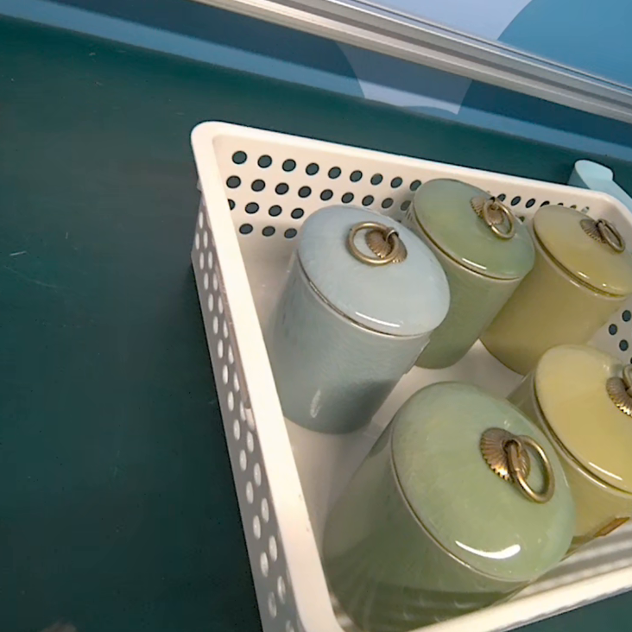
Taking horizontal pixel position as a number rising toward the right, does the pale blue canister at (361, 311) score lower than the green canister at (482, 246)?
1: no 2: yes

2

Which side of the green canister at (482, 246), left or right in the camera view, faces away from the pale blue canister at (361, 311)?
1: left 2: right

2

